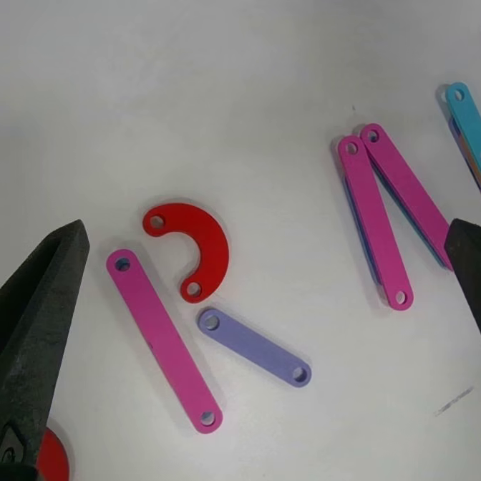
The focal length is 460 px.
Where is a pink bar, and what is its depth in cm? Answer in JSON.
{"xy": [122, 265], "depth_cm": 29.5}
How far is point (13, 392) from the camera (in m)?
0.079
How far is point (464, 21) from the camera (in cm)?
37.0
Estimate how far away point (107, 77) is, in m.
0.306
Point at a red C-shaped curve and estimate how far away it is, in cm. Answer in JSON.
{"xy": [177, 217], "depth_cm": 30.5}
